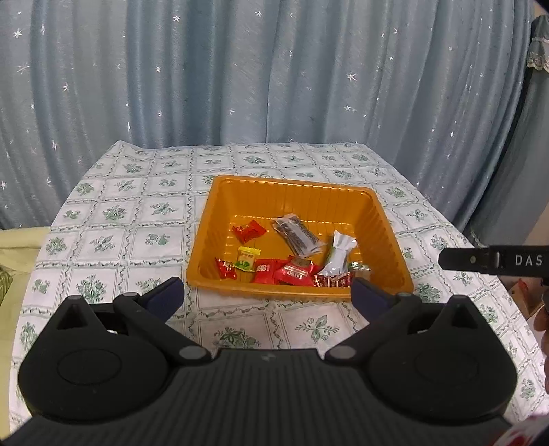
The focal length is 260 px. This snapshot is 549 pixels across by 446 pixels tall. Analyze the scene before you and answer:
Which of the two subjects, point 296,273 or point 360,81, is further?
point 360,81

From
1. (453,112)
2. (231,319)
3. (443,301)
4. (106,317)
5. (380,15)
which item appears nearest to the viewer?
(106,317)

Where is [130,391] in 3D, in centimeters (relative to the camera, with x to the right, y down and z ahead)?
(-3.0, 3.9, 4.1)

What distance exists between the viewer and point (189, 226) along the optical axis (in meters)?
0.41

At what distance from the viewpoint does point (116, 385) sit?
0.04m

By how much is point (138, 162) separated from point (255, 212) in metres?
0.36

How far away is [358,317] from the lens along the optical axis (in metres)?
0.31

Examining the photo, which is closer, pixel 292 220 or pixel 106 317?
pixel 106 317

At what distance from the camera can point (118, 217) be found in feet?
1.35

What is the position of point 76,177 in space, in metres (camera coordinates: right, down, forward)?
(-0.610, -0.125, 0.645)

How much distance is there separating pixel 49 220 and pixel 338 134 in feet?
3.49

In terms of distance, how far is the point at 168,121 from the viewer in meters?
0.66

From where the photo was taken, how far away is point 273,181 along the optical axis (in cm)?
41.3

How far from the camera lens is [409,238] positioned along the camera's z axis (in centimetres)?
42.8

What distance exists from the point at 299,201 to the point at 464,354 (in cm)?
38.5

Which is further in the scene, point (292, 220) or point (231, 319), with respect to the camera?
point (292, 220)

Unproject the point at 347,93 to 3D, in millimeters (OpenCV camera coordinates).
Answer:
(240, -373, 682)

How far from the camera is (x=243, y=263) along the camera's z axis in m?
0.35

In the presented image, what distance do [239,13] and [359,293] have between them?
0.64 metres

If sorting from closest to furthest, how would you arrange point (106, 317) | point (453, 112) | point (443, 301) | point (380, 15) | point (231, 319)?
point (106, 317)
point (231, 319)
point (443, 301)
point (380, 15)
point (453, 112)

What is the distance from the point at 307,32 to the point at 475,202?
1221 mm

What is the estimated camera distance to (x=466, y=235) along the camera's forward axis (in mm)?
1150

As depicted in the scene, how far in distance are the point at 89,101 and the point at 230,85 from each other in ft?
1.32
